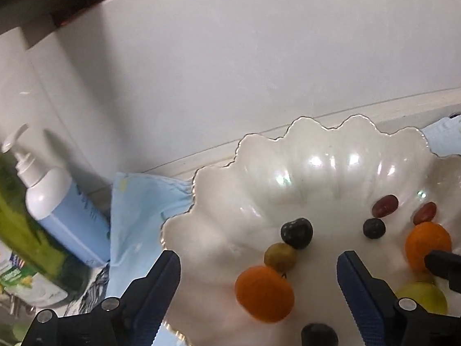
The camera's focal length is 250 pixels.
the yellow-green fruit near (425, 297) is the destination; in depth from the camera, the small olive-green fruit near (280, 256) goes closer
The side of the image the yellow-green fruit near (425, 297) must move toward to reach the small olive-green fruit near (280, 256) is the left.
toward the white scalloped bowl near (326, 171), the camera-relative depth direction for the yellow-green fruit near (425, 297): farther
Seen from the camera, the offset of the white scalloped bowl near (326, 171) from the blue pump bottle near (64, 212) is 26 centimeters right, 4 centimeters up and 7 centimeters forward.
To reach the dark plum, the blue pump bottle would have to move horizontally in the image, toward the right.
